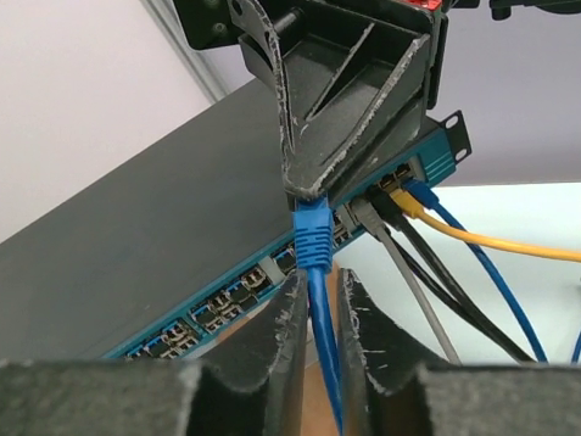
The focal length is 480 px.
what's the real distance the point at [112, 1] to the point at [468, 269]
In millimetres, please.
Around 634mm
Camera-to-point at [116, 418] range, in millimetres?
Around 33mm
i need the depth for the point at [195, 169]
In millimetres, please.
Around 472mm
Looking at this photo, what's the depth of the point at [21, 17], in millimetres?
Around 625mm
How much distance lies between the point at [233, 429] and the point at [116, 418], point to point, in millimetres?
Around 17mm
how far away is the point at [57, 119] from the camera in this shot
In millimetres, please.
Around 656mm
